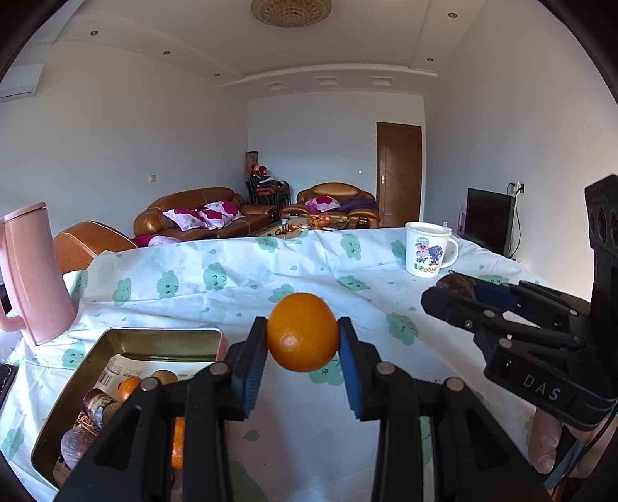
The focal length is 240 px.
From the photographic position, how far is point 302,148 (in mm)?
4164

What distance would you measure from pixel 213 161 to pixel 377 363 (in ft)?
13.42

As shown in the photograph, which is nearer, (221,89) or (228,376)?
(228,376)

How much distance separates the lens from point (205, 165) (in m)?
3.29

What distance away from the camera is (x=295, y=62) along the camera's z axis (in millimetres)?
2702

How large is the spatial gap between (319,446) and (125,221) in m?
2.83

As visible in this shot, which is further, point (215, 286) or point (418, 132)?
point (418, 132)

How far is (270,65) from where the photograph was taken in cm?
274.2

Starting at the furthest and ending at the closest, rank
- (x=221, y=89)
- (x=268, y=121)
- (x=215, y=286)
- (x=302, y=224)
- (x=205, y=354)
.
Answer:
1. (x=268, y=121)
2. (x=221, y=89)
3. (x=302, y=224)
4. (x=215, y=286)
5. (x=205, y=354)

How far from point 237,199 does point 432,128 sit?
3602mm

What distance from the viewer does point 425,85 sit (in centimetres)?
276.4

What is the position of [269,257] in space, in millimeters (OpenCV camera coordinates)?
(-62, -12, 444)

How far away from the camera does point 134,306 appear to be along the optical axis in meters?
0.32

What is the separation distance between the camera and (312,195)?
13.126 ft

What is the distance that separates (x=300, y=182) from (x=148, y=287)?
14.254ft

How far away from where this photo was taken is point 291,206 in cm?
369.6

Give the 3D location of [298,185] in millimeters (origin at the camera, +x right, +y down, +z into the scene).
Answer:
(-78, -1520, 4414)

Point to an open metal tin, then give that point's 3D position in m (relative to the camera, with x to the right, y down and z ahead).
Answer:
(162, 338), at (-0.148, 0.078, 0.209)
